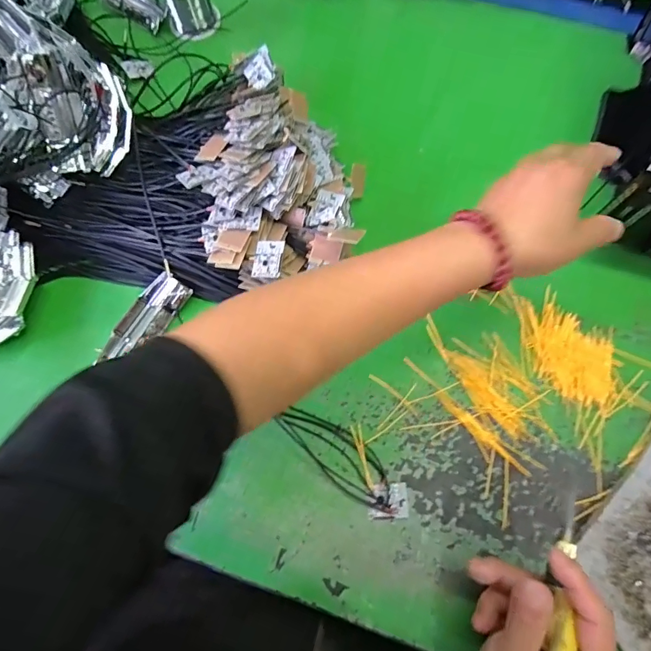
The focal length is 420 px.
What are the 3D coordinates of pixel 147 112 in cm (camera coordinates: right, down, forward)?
(-19.7, -23.7, 45.2)

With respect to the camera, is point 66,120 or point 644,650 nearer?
point 644,650

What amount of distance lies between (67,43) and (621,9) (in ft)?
1.926

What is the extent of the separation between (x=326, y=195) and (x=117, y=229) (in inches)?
8.24

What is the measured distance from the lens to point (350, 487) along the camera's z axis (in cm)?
35.8

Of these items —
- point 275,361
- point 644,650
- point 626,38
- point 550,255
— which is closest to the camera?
point 275,361

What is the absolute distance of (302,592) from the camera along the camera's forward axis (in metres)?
0.341

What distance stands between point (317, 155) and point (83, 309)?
0.908 feet

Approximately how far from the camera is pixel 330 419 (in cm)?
37.4

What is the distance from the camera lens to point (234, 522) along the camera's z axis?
0.355 meters

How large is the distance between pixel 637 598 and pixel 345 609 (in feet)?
0.691

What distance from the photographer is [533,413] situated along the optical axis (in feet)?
1.203

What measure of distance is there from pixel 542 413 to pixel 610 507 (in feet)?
0.263

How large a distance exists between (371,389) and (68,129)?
1.196 ft

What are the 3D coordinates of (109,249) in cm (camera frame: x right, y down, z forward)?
(-21.4, -7.7, 41.7)

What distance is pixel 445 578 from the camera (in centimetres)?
33.8

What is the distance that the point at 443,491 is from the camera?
355mm

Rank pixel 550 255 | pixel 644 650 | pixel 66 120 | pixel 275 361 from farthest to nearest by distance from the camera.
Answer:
pixel 66 120, pixel 644 650, pixel 550 255, pixel 275 361

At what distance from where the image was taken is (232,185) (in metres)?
0.354

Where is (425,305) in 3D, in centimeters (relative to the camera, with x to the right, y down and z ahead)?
(6.0, -1.3, 25.2)

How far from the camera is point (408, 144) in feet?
1.472

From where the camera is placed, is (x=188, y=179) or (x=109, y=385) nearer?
(x=109, y=385)

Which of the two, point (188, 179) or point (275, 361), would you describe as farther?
point (188, 179)
